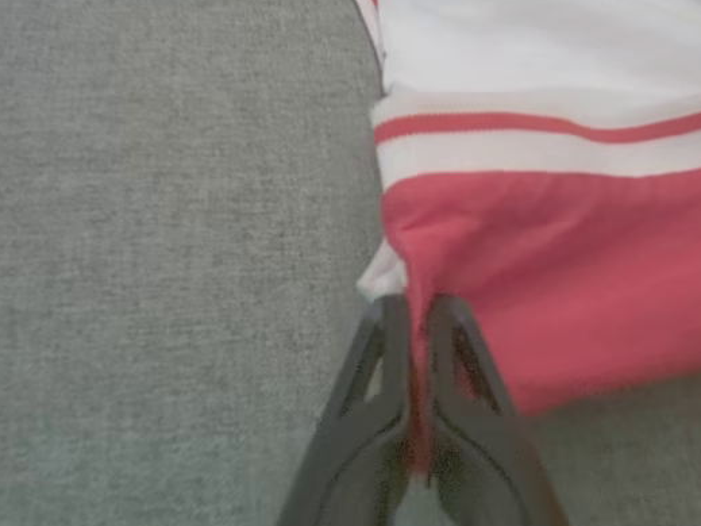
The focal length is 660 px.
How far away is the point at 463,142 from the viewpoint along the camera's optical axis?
0.397ft

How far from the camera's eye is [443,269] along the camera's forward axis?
0.113m

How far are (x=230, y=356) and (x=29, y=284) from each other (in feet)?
0.134

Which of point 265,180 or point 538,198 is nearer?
point 538,198

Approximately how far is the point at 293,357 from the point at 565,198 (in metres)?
0.060

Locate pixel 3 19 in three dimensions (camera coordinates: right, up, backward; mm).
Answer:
(-84, 59, -167)

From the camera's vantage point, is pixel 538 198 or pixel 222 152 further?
pixel 222 152

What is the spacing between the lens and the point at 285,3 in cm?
17.8

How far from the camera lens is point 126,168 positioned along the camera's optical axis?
0.480ft

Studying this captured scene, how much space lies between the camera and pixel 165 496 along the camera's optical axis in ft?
0.378

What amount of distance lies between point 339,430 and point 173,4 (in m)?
0.137

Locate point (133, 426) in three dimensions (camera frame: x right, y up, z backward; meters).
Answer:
(-0.038, -0.029, -0.120)

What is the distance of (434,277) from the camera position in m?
0.111

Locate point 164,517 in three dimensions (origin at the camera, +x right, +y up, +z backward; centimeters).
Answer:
(-3.1, -4.3, -11.4)

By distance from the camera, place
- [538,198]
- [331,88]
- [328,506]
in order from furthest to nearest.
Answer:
[331,88] > [538,198] > [328,506]

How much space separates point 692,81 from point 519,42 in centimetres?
4.4

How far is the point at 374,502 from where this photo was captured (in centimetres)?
7.0

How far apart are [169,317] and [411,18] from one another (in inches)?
3.77

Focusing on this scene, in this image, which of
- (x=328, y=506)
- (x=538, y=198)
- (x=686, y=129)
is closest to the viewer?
(x=328, y=506)

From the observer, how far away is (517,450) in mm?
73

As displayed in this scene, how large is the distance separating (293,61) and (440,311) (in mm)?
94

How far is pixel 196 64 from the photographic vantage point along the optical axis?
164 mm

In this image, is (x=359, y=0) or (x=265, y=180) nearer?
(x=265, y=180)
